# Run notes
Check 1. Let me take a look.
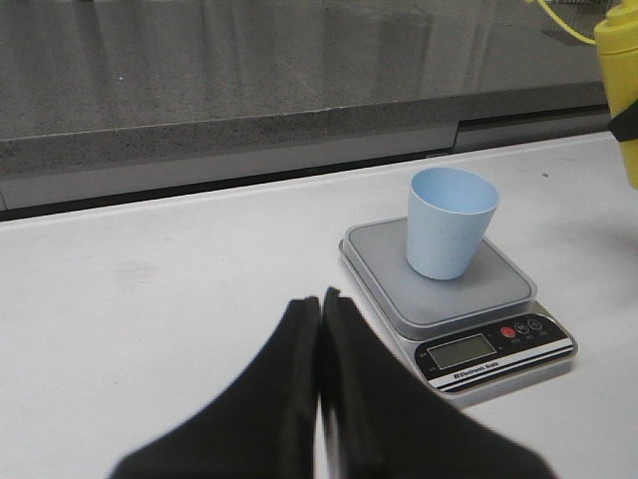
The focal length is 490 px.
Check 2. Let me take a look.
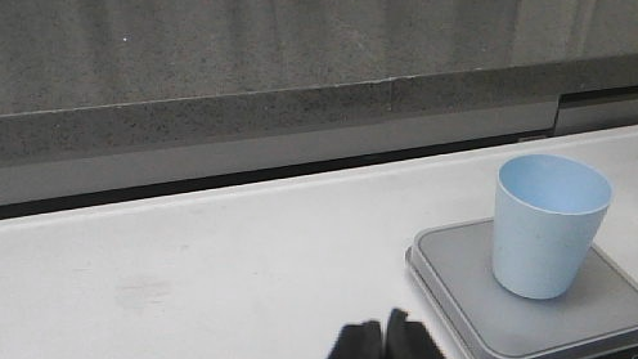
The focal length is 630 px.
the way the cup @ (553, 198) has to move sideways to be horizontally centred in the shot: left.
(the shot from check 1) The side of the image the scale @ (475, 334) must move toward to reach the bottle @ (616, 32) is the right.
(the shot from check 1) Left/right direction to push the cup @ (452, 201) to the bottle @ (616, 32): right.
